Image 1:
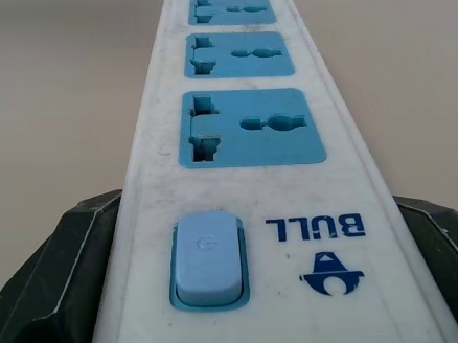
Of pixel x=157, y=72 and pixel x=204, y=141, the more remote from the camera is pixel x=157, y=72.
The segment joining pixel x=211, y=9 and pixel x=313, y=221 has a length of 11 centimeters.
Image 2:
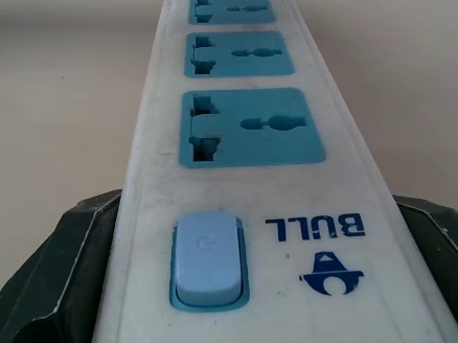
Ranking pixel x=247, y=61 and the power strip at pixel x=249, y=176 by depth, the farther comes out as pixel x=247, y=61.
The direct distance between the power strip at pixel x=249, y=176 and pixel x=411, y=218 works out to 3 centimeters.
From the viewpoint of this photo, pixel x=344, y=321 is 6 centimeters away.
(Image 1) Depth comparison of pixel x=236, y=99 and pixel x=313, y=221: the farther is pixel x=236, y=99.
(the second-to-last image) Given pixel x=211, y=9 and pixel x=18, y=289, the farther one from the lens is pixel x=211, y=9.
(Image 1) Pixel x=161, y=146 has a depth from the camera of 10 centimeters.
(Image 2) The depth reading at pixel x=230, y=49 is 13 centimeters.
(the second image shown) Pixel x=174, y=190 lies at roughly 8 centimeters from the camera.
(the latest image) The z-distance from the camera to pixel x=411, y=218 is 8 centimeters.
